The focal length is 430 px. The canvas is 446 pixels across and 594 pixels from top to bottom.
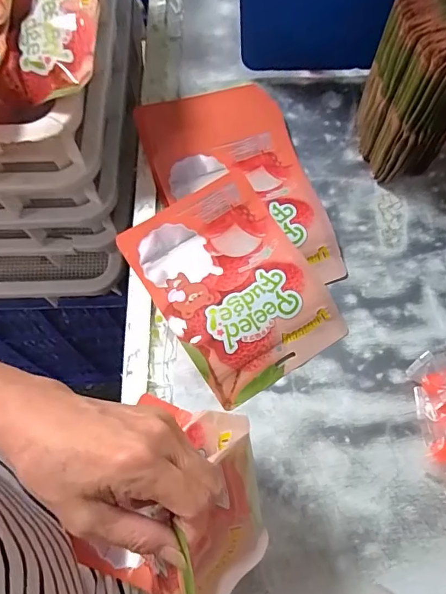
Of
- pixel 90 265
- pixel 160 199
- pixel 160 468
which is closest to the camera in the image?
pixel 160 468

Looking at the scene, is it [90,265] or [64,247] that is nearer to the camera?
[64,247]

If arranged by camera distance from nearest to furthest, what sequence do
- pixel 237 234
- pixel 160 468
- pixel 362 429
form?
pixel 160 468
pixel 362 429
pixel 237 234

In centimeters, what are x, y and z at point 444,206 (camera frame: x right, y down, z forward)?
(26.8, -9.9, 50.7)

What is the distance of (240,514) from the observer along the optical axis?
26.7cm

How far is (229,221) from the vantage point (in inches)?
19.12

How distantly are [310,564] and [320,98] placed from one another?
1.822 ft

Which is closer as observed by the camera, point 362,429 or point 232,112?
point 362,429

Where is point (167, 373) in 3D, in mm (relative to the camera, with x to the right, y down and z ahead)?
(-52, 84, 430)

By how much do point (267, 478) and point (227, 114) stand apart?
43.5 cm

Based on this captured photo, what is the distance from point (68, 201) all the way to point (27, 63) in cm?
15.4

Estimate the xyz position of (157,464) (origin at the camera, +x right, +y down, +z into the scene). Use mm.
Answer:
(-32, 88, 209)

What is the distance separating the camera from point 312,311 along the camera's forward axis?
0.43m

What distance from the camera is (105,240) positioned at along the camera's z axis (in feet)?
2.08

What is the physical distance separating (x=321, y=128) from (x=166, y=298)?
302 mm

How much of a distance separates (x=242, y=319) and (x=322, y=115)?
0.31 m

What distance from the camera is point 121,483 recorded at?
0.20 m

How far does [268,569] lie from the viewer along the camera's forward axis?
0.34 meters

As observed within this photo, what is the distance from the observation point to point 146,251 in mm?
476

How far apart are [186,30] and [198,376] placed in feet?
1.63

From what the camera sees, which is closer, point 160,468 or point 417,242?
point 160,468

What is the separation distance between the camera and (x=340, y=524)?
0.35m

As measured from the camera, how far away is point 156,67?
0.63 m
